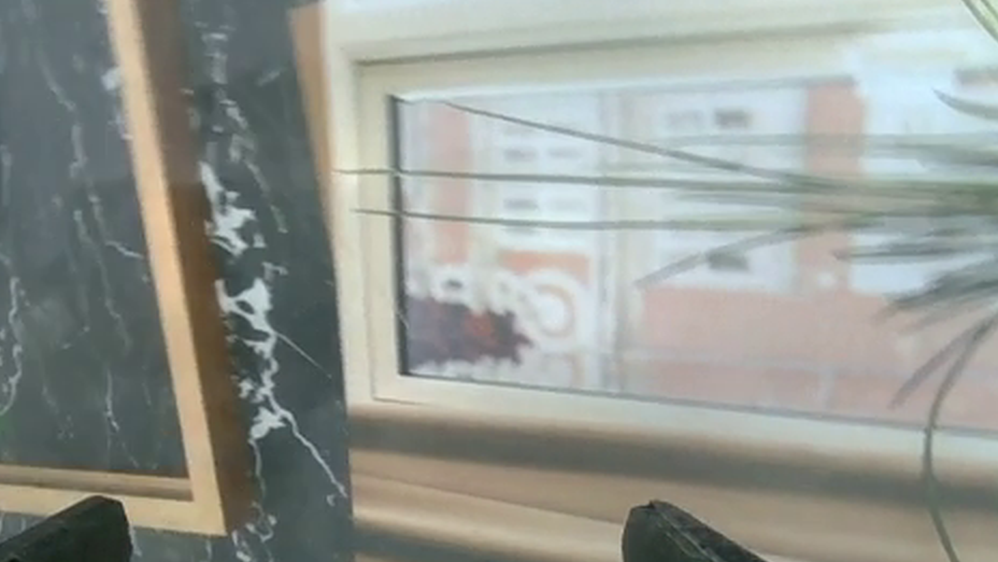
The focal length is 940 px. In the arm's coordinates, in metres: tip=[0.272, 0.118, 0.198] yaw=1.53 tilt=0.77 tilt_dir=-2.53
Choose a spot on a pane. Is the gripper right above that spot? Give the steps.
Pane: at (609, 276)
Going straight down, the gripper lands at: (672, 327)
Gap right in the picture ≈ -0.021 m
Gap up in the picture ≈ 0.015 m
Picture right, in the arm's axes = (cos(yaw), sin(yaw)) = (cos(1.53), sin(1.53)) = (0.041, 0.999)
Picture up, in the arm's axes = (-sin(yaw), cos(yaw)) = (-0.999, 0.041)
Move = gap right × picture right + gap up × picture up = -0.021 × (0.041, 0.999) + 0.015 × (-0.999, 0.041) = (-0.016, -0.020) m
New position = tip + move = (0.272, 0.118) + (-0.016, -0.020) = (0.256, 0.098) m
Length of the move = √((-0.016)² + (-0.020)²) = 0.026 m
Lined up (within 0.02 m)? 0.026 ≥ 0.02, so no
